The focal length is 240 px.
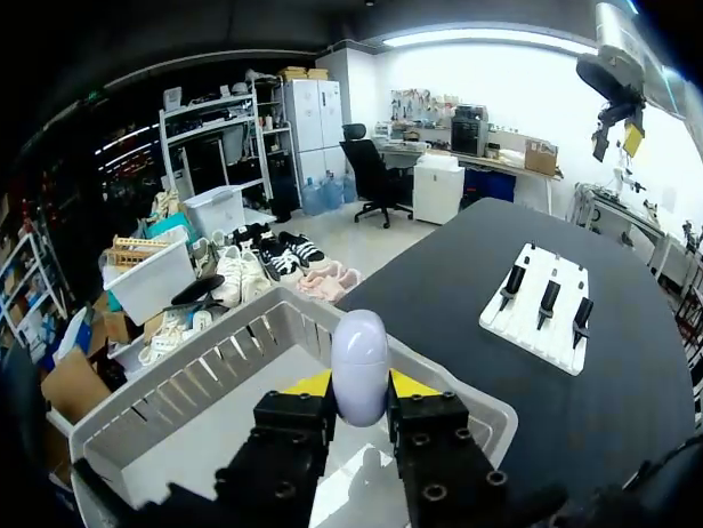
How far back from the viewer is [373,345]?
0.09 metres

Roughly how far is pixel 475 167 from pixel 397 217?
1.18 m

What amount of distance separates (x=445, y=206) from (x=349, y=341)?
96.01 inches

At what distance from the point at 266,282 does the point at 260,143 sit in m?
2.55

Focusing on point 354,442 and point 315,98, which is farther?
point 315,98

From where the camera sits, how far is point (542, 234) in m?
0.48

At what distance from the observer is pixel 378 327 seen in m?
0.10

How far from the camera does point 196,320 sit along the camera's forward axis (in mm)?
586

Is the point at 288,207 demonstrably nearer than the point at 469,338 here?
No

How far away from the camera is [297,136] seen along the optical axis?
9.235 ft

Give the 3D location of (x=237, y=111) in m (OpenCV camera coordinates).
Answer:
(-1.465, -1.964, 2.377)

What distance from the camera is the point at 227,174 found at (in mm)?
2579

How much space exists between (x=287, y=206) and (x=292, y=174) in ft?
1.46

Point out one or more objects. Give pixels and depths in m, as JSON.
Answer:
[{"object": "grey box", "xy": [212, 383], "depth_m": 0.197}]

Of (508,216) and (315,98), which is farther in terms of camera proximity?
(315,98)

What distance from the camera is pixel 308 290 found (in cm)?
64.9

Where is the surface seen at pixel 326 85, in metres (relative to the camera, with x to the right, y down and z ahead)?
(-0.392, -2.600, 2.780)

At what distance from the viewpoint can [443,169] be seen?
206.3 centimetres
